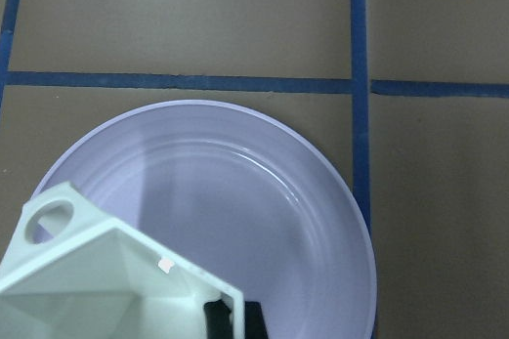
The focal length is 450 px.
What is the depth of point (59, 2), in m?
0.314
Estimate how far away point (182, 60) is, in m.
0.298
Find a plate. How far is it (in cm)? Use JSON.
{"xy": [214, 179], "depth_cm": 27.4}
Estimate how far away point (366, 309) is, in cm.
23.5
